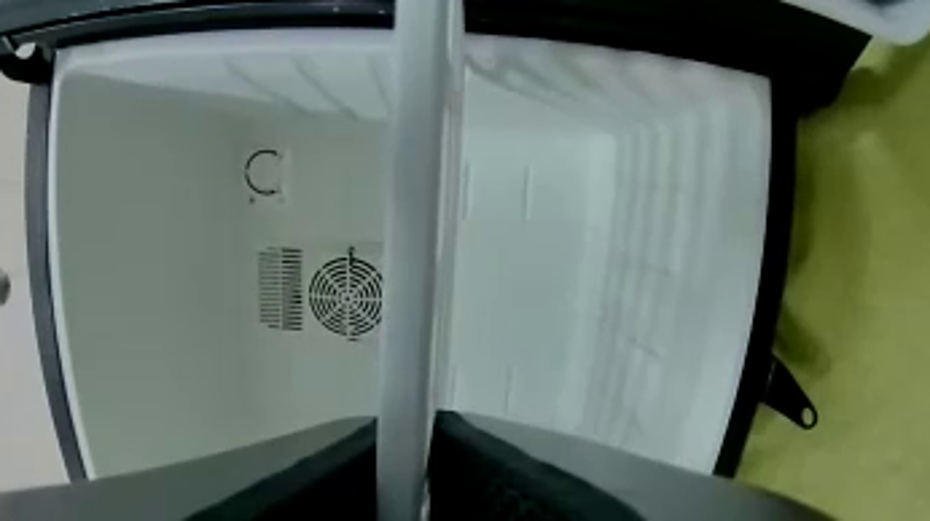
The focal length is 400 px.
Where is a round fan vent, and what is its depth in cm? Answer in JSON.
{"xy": [348, 286], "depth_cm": 41.0}
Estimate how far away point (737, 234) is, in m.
0.208
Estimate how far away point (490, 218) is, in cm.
40.2
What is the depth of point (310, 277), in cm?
41.3
